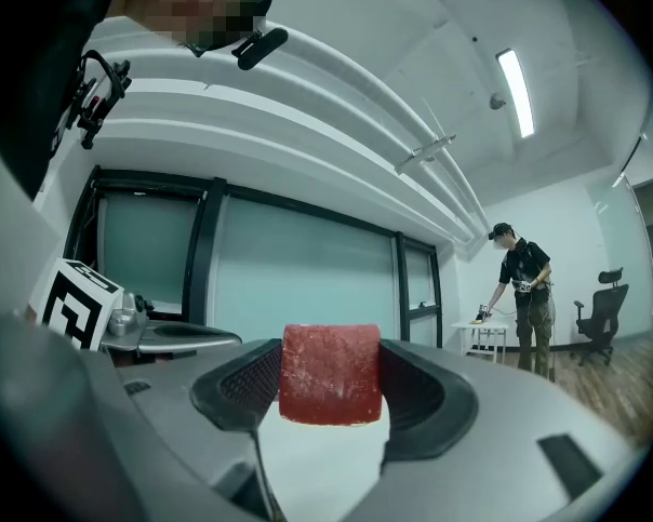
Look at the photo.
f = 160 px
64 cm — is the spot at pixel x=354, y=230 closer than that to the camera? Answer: no
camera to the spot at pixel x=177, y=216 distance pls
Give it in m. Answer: Roughly 0.747 m from the viewpoint.
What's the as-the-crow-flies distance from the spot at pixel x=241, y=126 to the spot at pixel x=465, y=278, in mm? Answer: Estimated: 3285 mm.
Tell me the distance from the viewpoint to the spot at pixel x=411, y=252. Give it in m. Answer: Its depth is about 1.911 m.
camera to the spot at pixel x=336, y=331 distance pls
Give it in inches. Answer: Approximately 3.7 in.
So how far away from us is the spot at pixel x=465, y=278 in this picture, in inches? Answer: Estimated at 86.6 in.
